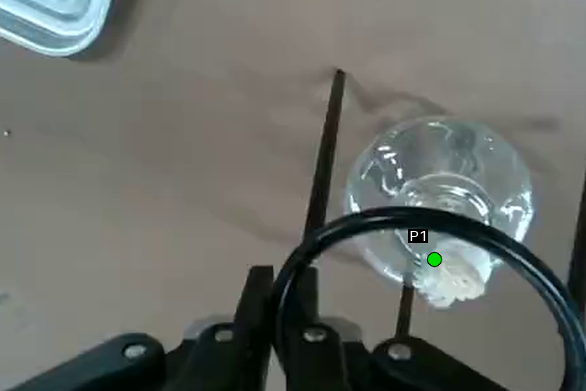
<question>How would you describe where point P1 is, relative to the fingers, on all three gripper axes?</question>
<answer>Right by 1.8 in; up by 0.5 in; back by 0.0 in</answer>
